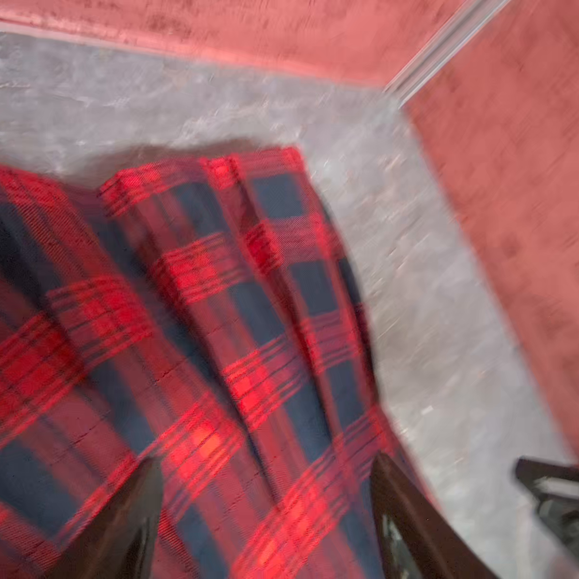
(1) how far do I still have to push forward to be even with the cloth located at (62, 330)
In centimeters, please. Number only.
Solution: 7.3
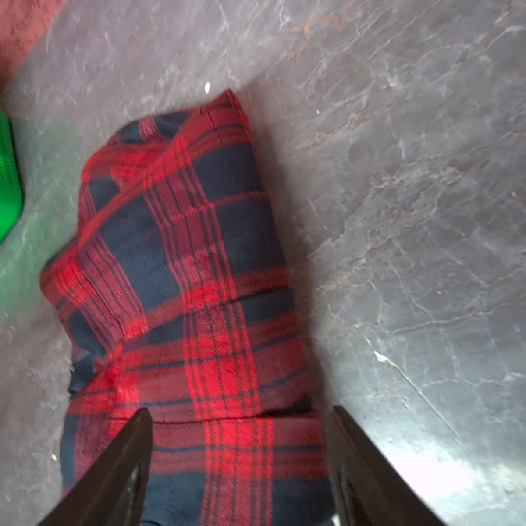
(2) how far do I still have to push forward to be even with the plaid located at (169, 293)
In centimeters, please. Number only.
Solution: 9.6
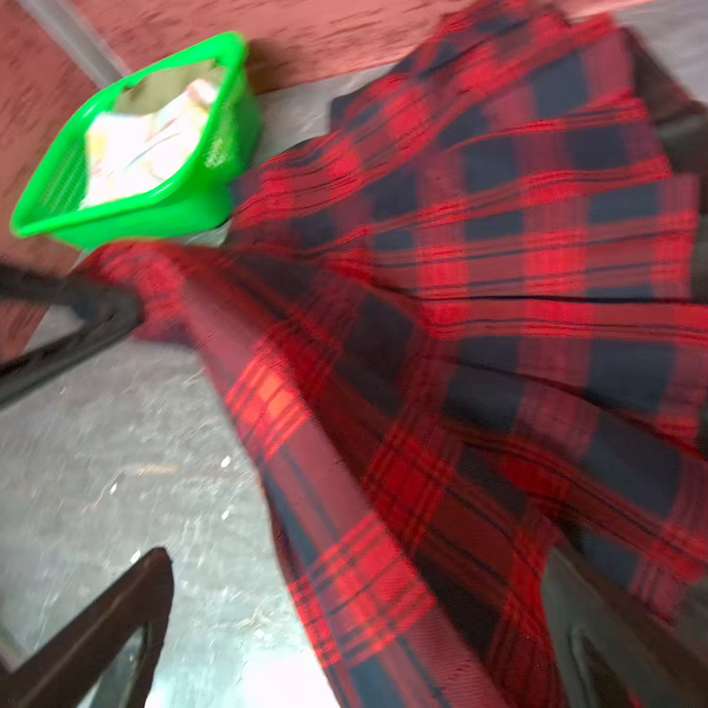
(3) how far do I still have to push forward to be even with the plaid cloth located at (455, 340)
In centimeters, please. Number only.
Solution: 20.1
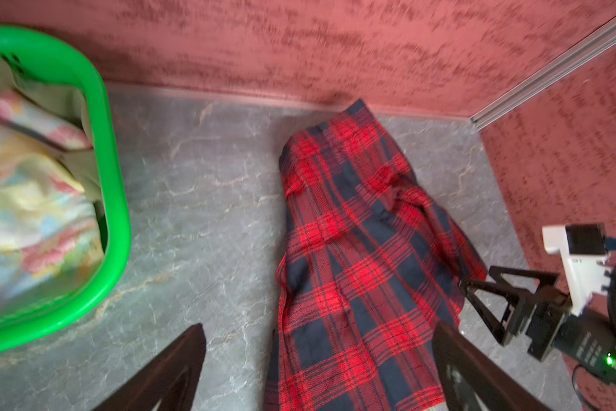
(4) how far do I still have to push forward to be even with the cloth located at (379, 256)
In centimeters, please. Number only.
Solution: 20.5
